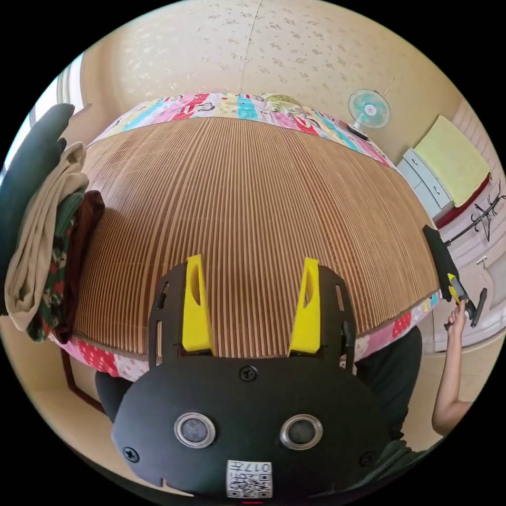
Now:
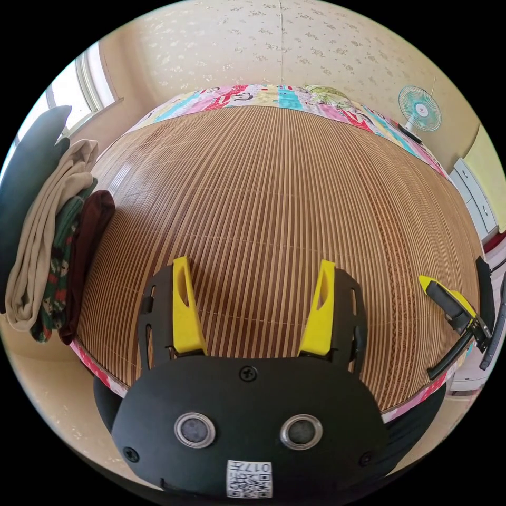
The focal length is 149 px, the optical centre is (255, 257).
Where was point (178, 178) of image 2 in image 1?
[164, 180]
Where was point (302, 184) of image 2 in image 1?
[258, 182]
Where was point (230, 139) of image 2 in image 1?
[201, 149]
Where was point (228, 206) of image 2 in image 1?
[208, 199]
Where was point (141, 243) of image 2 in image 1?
[141, 229]
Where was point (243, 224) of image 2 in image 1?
[220, 210]
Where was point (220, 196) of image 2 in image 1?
[201, 193]
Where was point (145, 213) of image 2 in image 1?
[140, 208]
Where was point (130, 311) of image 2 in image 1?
[138, 281]
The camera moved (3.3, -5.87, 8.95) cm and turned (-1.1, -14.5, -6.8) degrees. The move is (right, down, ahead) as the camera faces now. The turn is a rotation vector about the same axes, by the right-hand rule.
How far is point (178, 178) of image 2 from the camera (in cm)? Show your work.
Match in image 1: (164, 180)
Lens distortion: too large to triangulate
Depth by eye ≈ 24.9 cm
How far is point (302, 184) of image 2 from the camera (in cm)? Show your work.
Match in image 1: (258, 182)
Lens distortion: too large to triangulate
Depth by eye ≈ 23.2 cm
